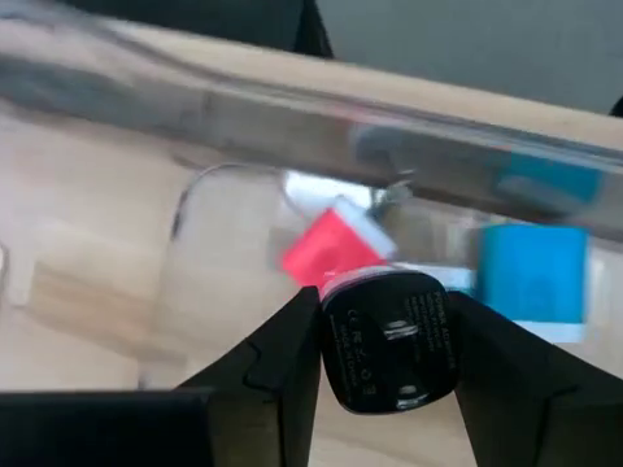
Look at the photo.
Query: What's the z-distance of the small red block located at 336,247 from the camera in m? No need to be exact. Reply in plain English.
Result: It's about 0.15 metres away.
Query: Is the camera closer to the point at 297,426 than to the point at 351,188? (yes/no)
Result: yes
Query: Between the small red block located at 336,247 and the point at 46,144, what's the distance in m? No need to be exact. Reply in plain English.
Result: About 0.16 metres.
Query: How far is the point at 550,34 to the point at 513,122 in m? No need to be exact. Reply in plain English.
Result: Around 1.02 metres, point to point.
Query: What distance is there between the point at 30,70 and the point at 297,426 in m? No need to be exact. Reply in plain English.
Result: Estimated: 0.20 metres.
